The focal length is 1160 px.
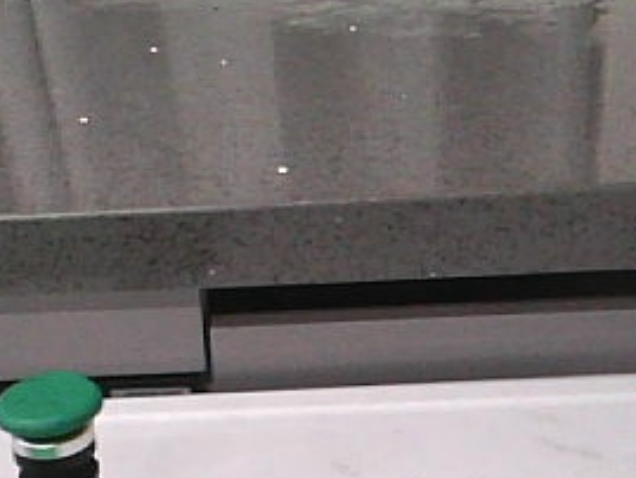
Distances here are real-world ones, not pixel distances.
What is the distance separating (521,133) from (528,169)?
59 mm

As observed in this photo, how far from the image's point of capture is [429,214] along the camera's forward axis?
520 millimetres

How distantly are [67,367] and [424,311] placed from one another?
0.174 meters

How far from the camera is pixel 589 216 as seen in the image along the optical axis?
0.523 meters

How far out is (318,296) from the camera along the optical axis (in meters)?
0.567

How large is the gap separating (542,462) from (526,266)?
3.49 inches

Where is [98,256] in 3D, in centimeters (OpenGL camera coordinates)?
(-9.9, -0.8, -52.0)

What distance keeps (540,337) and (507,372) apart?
2.3cm

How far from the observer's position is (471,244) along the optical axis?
0.525 m

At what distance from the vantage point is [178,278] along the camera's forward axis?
1.724 feet

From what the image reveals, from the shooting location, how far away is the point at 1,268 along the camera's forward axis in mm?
520

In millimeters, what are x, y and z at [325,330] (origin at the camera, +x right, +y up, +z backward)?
(3, -43, -555)

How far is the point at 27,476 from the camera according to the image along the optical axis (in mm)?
395

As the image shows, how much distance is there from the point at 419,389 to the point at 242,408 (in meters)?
0.085

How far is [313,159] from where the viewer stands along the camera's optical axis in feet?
1.902

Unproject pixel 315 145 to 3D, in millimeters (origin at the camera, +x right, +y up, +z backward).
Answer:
(-1, 48, -602)

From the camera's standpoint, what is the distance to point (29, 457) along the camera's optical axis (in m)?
0.391
